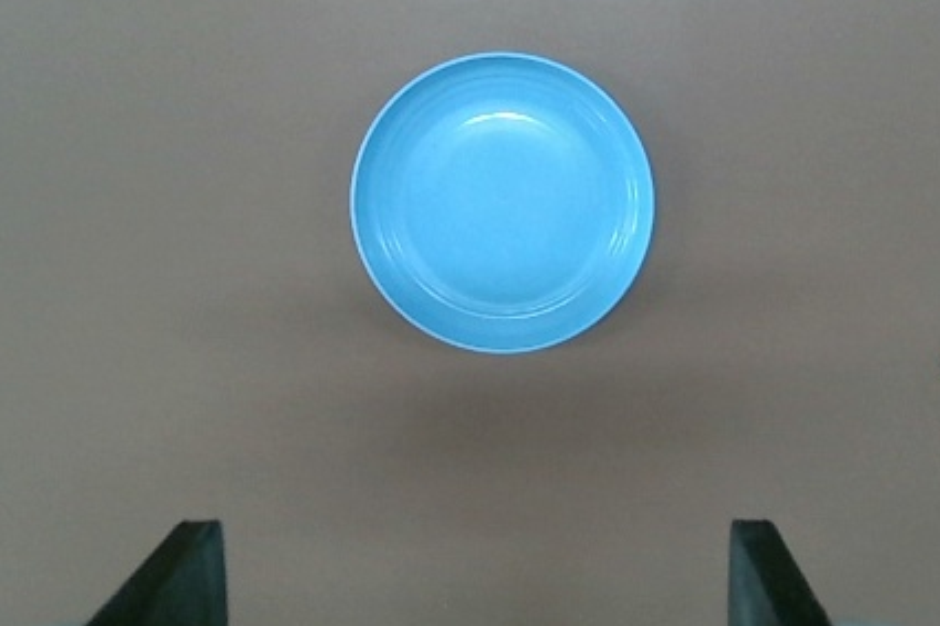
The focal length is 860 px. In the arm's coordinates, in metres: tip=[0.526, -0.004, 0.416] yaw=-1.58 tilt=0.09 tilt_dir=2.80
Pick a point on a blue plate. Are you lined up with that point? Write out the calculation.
Blue plate: pixel (503, 202)
Spot straight below the gripper: (536, 200)
Gap right in the picture ≈ -0.022 m
Gap up in the picture ≈ -0.001 m
Picture right, in the arm's axes = (cos(yaw), sin(yaw)) = (cos(-1.58), sin(-1.58)) = (-0.009, -1.000)
Picture up, in the arm's axes = (-sin(yaw), cos(yaw)) = (1.000, -0.009)
Move = gap right * picture right + gap up * picture up = -0.022 * (-0.009, -1.000) + (-0.001) * (1.000, -0.009) = (-0.001, 0.022) m
Goal = tip + move = (0.526, -0.004) + (-0.001, 0.022) = (0.525, 0.018) m
Distance to move = sqrt((-0.001)^2 + 0.022^2) = 0.022 m
Lined up (within 0.02 m)? 0.022 >= 0.02, so no
